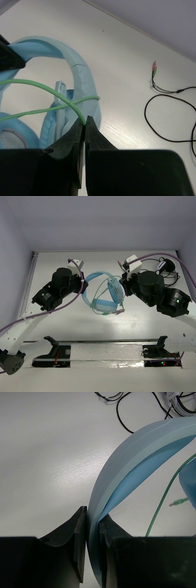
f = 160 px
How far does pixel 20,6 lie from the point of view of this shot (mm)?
661

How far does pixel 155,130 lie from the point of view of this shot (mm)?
534

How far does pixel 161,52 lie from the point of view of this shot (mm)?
660

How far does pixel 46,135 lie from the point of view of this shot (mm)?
181

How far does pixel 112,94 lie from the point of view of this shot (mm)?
563

